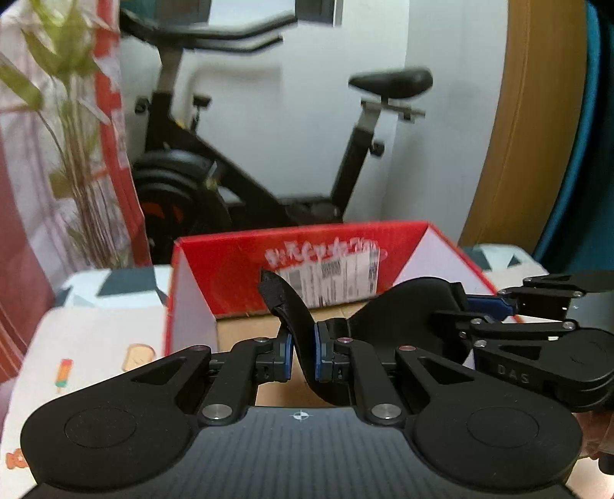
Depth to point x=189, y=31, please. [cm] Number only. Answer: 38.6
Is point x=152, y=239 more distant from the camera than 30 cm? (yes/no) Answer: yes
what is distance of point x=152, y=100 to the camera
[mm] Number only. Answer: 613
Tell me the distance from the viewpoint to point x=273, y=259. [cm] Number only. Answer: 31.4
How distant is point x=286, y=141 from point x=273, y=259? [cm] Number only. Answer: 83.1
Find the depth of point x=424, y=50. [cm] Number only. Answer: 74.1
